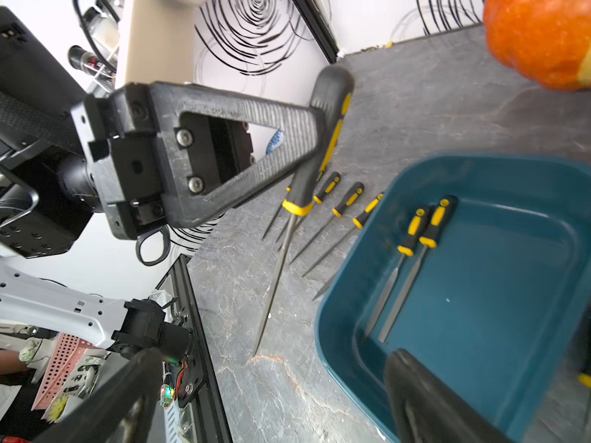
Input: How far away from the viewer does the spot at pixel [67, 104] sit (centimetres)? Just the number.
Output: 13.8
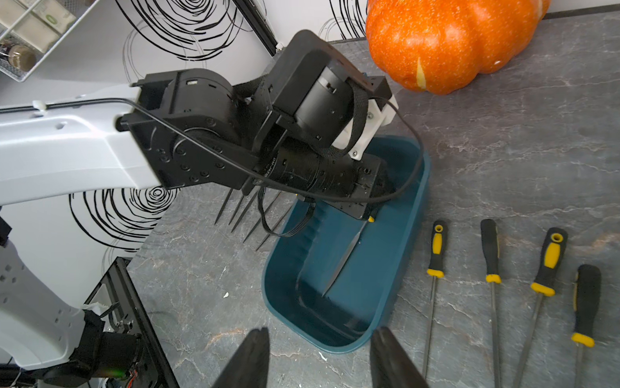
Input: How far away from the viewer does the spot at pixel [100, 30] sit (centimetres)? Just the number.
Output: 58.1
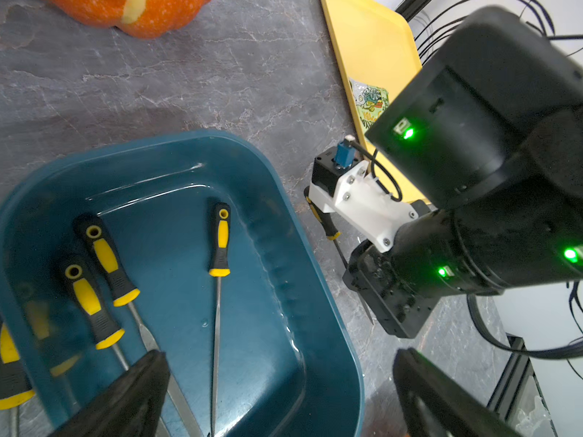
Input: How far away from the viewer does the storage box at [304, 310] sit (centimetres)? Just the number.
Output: 21.5
